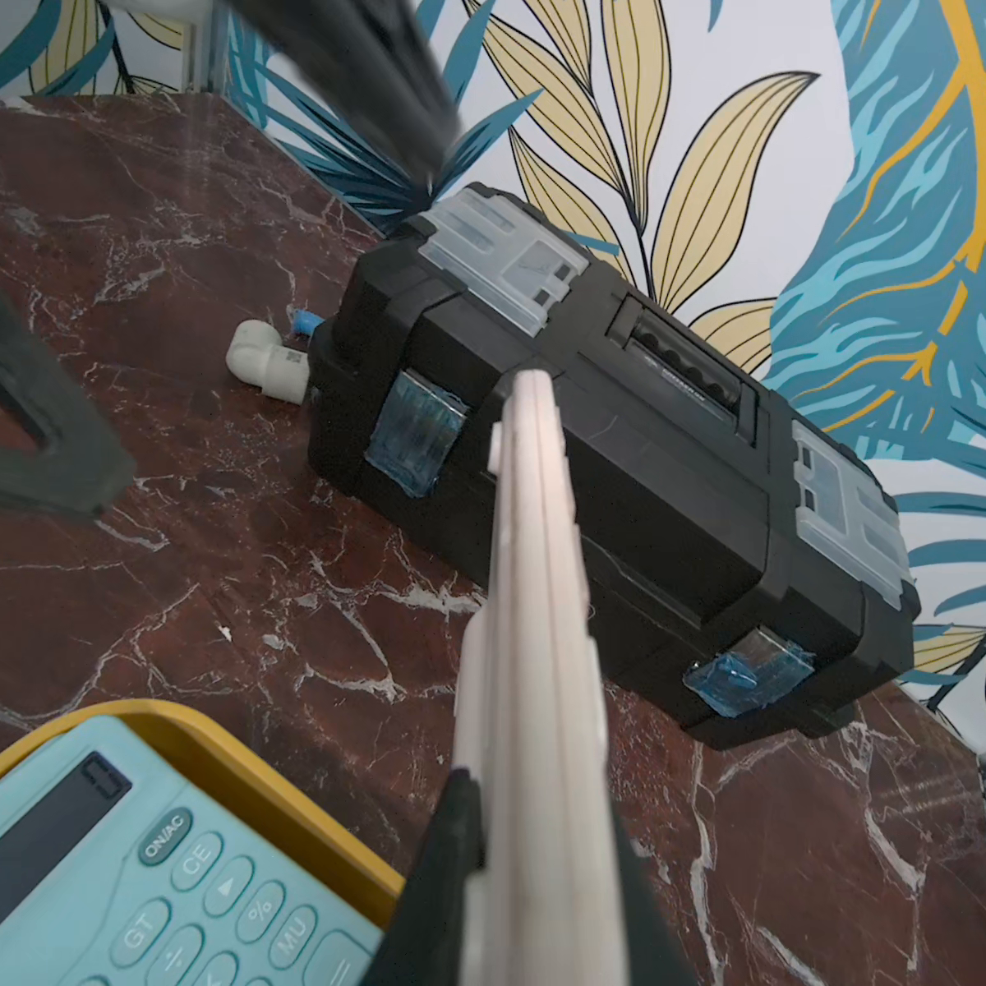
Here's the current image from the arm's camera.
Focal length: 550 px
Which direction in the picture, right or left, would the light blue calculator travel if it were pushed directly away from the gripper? left
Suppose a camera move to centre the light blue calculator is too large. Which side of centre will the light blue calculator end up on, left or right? right
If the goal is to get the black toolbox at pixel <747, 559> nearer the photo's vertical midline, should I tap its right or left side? right
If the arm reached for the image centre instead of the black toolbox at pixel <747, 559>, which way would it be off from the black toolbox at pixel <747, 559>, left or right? left
